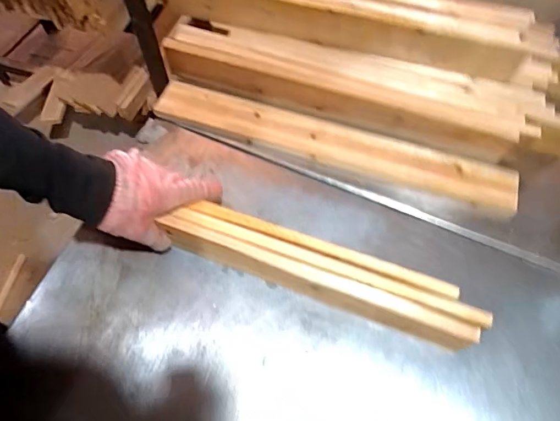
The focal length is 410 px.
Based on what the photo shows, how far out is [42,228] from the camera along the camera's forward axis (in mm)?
1337

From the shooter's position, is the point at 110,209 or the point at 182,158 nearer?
the point at 110,209

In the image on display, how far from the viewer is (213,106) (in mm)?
576

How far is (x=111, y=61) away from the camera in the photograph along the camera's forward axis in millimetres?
1346

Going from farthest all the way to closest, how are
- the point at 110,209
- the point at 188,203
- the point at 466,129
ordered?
the point at 466,129 → the point at 188,203 → the point at 110,209

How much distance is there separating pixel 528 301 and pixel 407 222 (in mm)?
162

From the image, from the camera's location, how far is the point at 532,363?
1.453 ft

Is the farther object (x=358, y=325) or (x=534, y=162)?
(x=534, y=162)

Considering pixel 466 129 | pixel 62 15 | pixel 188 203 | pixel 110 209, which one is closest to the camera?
pixel 110 209

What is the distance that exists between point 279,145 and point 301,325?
241 millimetres

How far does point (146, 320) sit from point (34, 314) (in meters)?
0.122

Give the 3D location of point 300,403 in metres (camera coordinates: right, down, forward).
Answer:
(0.021, 0.200, 0.423)

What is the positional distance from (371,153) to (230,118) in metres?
0.200

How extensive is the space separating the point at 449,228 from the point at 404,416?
22.8 centimetres

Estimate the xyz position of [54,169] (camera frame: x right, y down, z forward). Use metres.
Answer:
(-0.206, -0.037, 0.372)

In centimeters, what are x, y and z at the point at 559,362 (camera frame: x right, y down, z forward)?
(30.2, 16.4, 44.0)

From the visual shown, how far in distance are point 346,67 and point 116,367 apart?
0.468 meters

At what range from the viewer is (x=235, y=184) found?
529 millimetres

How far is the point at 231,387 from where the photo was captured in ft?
1.412

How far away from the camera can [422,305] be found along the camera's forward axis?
406mm

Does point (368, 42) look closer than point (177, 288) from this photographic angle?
No

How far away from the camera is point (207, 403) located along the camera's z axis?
424 millimetres

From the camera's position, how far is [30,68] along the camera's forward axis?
4.667 ft
